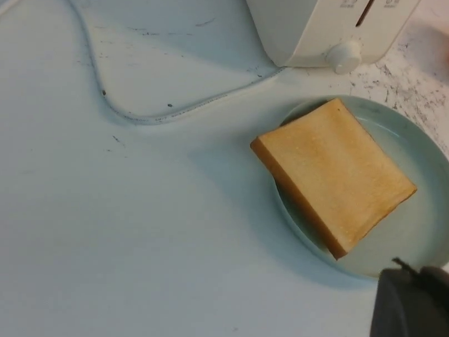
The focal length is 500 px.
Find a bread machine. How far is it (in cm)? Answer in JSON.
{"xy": [330, 14], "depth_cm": 43.6}
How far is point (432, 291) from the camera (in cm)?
10.3
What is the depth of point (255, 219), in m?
0.418
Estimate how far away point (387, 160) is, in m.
0.456
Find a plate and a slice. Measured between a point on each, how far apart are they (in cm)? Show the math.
Plate: at (417, 236), depth ≈ 44.8 cm
Slice: at (345, 184), depth ≈ 42.3 cm
Difference in the image plane ≈ 8.4 cm
Depth difference = 44.8 - 42.3 = 2.5 cm
Distance = √(difference in the image plane² + depth difference²) = √(8.4² + 2.5²) = 8.8 cm
